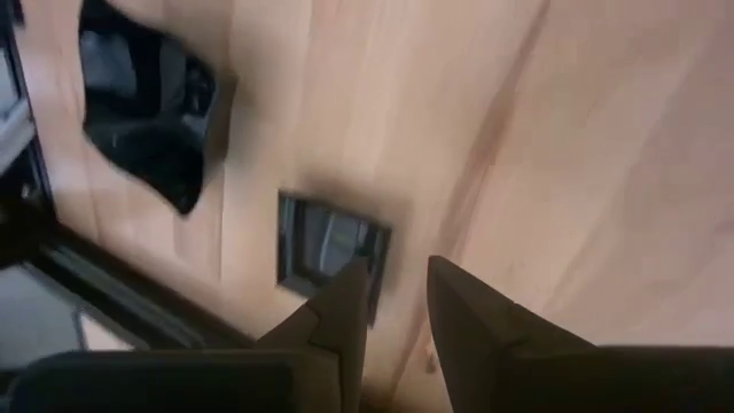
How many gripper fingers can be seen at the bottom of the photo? Two fingers
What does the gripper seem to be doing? Probably reaching to pick up a small dark square object
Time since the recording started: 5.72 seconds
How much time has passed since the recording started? 5.72 seconds
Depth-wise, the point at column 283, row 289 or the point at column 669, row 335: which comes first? The point at column 669, row 335
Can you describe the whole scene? A dark two-fingered gripper reaches in from the bottom of the view over a light wooden surface with visible grain. Two dark, glossy objects lie on the wood, one a small square shape with a raised rim and the other larger with a wavy outline. Dark bars or frame parts run along the left side, and the picture is somewhat blurry.
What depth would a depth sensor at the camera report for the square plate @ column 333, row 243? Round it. About 20 cm
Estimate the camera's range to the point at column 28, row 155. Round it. About 30 cm
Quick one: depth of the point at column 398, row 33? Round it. About 15 cm
